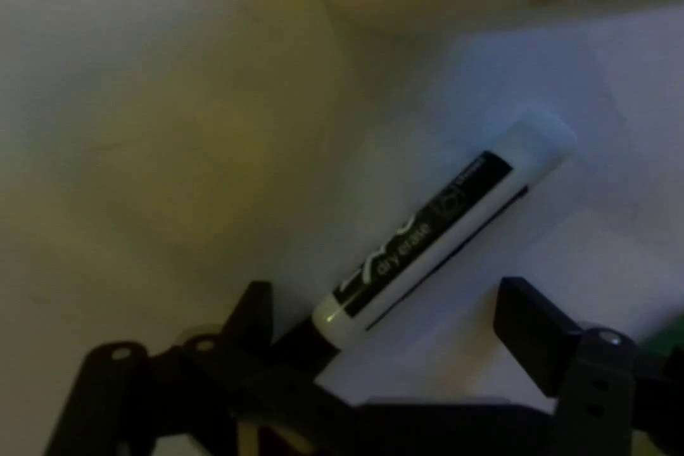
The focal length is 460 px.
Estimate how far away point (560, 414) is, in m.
0.083
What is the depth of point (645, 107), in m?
0.146
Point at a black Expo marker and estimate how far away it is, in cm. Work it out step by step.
Location: (531, 147)
Opposite edges: (406, 222), (443, 264)
Span in the image = √((443 - 406)² + (264 - 222)²) = 56 px
True span ≈ 1.8 cm
Distance from the camera = focal length · true span / span in the image = 460 · 1.8 / 56 = 14.8 cm
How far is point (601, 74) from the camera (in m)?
0.143
